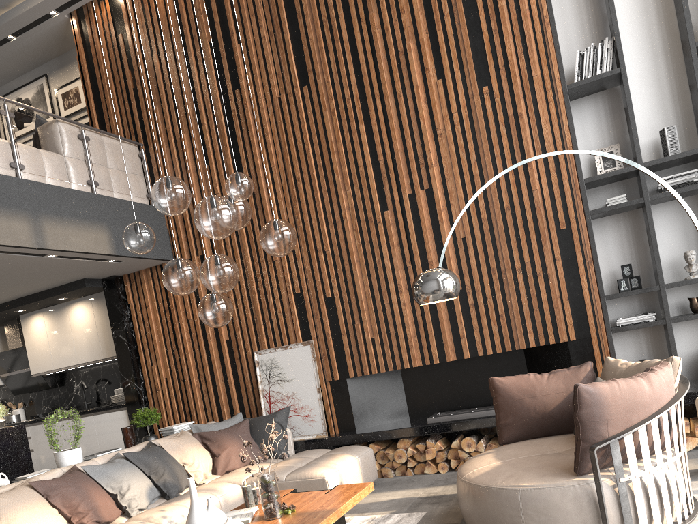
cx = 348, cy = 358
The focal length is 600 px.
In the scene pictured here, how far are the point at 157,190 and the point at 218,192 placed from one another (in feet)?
10.6

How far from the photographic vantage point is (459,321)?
5493 mm

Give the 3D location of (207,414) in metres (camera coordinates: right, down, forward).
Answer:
(-1.60, 0.63, 6.77)

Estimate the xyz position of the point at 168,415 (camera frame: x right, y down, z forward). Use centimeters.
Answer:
(-211, 65, 695)

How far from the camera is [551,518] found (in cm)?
322

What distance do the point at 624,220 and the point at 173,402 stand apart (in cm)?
508

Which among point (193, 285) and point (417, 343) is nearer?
point (193, 285)

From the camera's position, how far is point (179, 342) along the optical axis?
6.79 m

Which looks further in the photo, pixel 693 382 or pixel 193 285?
pixel 693 382

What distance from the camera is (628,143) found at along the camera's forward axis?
5283mm

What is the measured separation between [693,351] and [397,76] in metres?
3.63

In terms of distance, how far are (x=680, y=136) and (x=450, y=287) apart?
2.94 meters

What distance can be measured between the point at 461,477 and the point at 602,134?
3.55 m

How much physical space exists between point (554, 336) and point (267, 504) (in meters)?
2.99

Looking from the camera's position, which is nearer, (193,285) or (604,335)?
(193,285)

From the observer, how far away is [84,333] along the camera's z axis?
747 cm

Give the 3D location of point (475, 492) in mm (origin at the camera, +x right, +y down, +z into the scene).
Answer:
(757, 799, 3570)

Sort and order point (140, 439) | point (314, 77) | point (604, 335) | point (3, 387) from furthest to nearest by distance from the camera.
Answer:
1. point (3, 387)
2. point (140, 439)
3. point (314, 77)
4. point (604, 335)

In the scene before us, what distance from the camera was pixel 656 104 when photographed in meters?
5.17

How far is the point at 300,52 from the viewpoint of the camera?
5.92 meters

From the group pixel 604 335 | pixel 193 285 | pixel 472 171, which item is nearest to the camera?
pixel 193 285

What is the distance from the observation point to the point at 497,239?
5.32 m

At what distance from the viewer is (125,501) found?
4442 millimetres
